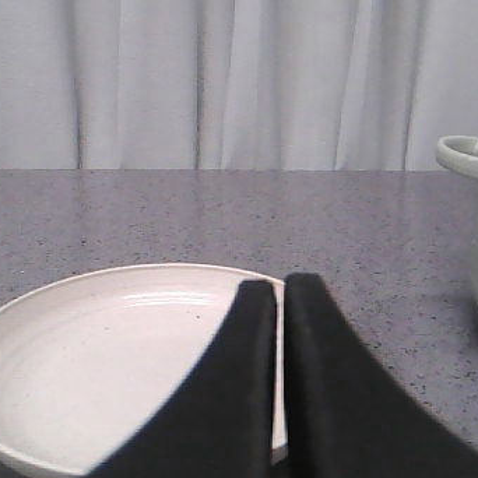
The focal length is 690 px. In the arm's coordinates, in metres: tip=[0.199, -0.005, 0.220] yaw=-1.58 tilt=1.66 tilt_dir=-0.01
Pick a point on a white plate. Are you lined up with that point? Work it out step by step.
White plate: pixel (58, 378)
Going straight down, the gripper lands: below the image
Offset right in the image ≈ -0.102 m
Offset up in the image ≈ 0.204 m
Image right, in the arm's axes = (cos(yaw), sin(yaw)) = (cos(-1.58), sin(-1.58)) = (-0.009, -1.000)
Image up, in the arm's axes = (-sin(yaw), cos(yaw)) = (1.000, -0.009)
Move = offset right × image right + offset up × image up = -0.102 × (-0.009, -1.000) + 0.204 × (1.000, -0.009) = (0.205, 0.100) m
New position = tip + move = (0.199, -0.005) + (0.205, 0.100) = (0.404, 0.095) m
Distance to move = √(0.205² + 0.100²) = 0.228 m
Lined up (within 0.02 m)? 0.228 ≥ 0.02, so no
